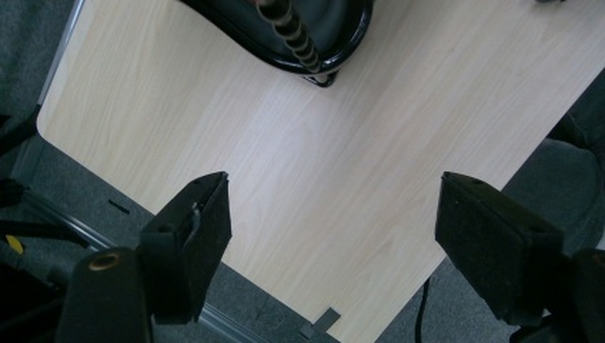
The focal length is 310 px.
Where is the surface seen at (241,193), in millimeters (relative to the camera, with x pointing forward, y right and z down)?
(432, -85, 30)

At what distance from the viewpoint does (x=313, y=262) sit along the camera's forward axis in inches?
17.23

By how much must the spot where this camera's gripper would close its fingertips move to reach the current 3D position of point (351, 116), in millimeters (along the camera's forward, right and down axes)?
(281, 53, -78)

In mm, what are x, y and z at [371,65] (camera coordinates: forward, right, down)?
(381, 85, -131)

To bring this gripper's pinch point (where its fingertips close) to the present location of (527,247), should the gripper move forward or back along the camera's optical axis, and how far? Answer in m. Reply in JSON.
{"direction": "back", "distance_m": 0.049}

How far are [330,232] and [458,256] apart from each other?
34.1 centimetres

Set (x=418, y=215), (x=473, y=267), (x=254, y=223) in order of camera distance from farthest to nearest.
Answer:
(x=254, y=223)
(x=418, y=215)
(x=473, y=267)

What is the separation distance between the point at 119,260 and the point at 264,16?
131 millimetres

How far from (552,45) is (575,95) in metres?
0.064

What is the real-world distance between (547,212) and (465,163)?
7.11 inches

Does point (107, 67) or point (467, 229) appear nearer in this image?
point (467, 229)

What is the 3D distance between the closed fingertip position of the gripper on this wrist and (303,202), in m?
0.311

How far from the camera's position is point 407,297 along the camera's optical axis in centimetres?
42.9

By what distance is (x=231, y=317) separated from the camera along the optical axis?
48.34 inches

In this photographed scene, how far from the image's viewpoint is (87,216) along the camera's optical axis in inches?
48.36

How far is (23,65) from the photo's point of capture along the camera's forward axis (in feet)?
3.820

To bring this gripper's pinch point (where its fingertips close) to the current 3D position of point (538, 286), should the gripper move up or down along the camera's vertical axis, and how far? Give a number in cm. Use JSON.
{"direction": "down", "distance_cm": 1.8}

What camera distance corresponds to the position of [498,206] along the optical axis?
0.076 m

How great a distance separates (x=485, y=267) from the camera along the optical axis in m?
0.078

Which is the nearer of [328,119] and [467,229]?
[467,229]

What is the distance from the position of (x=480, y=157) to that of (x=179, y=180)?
0.402 m

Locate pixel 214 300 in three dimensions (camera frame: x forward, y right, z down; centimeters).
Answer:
(122.3, -35.0, 51.1)

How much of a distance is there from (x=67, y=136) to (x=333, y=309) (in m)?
0.464

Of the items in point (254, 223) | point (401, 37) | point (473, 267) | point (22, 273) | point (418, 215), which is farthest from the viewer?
point (22, 273)

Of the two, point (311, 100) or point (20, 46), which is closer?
point (311, 100)

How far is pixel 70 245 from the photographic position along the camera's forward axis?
1256 millimetres

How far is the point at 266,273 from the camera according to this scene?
1.475 ft
